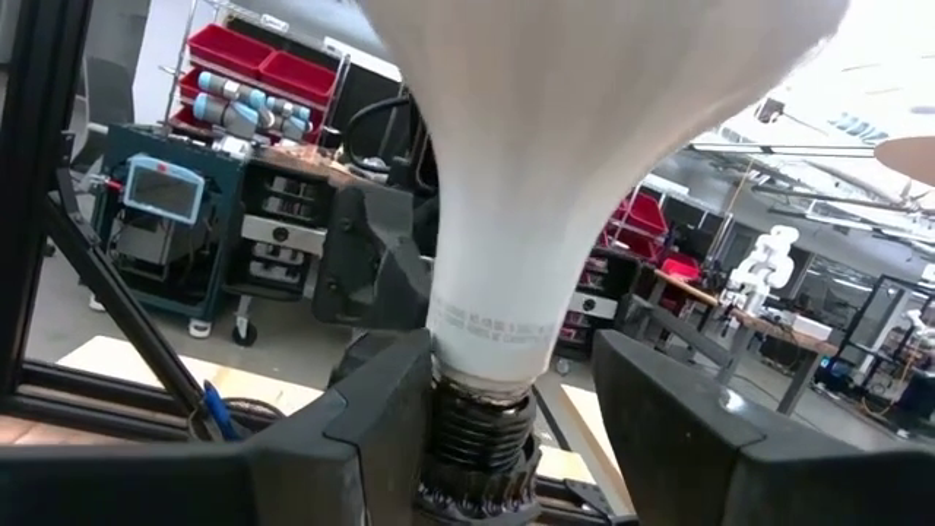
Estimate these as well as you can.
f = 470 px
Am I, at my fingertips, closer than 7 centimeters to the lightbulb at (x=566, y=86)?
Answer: Yes
